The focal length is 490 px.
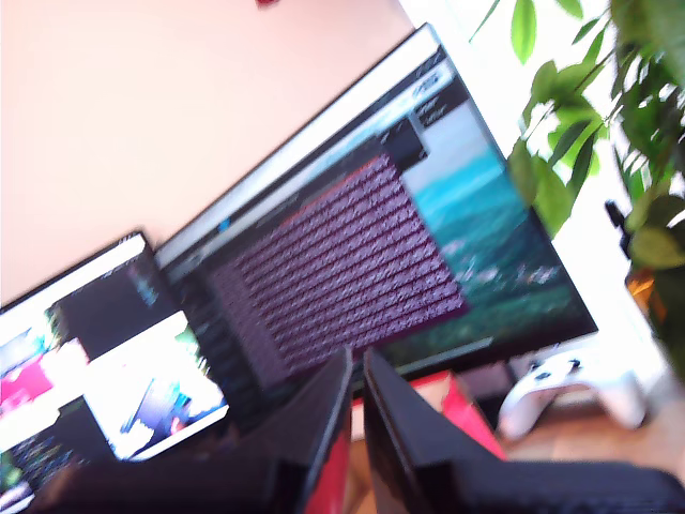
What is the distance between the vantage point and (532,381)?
54.5 centimetres

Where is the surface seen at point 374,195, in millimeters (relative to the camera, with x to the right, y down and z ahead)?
(27, -66, 523)

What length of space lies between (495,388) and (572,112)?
357mm

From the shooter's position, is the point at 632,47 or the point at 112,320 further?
the point at 112,320

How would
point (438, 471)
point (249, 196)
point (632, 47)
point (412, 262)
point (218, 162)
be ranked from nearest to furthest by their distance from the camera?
point (438, 471) → point (632, 47) → point (412, 262) → point (249, 196) → point (218, 162)

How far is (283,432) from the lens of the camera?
0.283 ft

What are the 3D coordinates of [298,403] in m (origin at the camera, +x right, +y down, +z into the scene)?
(-0.010, 0.029, 0.098)

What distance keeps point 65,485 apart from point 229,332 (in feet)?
2.188

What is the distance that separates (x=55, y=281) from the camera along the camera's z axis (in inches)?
32.35

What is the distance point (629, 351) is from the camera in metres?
0.587

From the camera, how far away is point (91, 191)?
82.4 cm

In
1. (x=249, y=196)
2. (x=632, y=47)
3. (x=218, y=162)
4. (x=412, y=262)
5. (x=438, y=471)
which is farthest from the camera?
(x=218, y=162)

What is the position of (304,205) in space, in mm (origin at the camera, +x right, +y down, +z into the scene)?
(-53, -62, 576)

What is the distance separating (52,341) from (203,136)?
433mm

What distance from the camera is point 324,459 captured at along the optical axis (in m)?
0.086

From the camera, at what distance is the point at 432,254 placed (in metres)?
0.500

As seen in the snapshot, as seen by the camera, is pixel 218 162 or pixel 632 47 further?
pixel 218 162

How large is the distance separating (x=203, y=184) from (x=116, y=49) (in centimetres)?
26.8

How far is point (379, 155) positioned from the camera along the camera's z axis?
0.512 meters

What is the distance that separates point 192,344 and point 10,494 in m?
0.470

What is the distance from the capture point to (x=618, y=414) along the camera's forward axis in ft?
1.513

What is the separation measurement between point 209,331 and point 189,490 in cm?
70.4

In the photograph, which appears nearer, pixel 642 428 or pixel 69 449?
pixel 642 428
